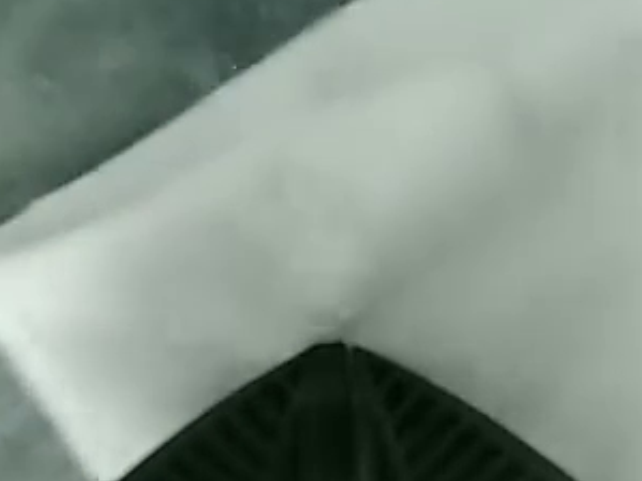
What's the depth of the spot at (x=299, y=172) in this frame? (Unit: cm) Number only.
12.0

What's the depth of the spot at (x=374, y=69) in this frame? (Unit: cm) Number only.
12.0

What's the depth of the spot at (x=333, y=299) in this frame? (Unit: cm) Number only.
12.4

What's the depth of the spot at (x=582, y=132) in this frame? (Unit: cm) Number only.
11.9

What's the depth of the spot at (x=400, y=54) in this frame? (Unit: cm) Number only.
11.9

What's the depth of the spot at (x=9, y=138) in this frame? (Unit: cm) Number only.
12.8

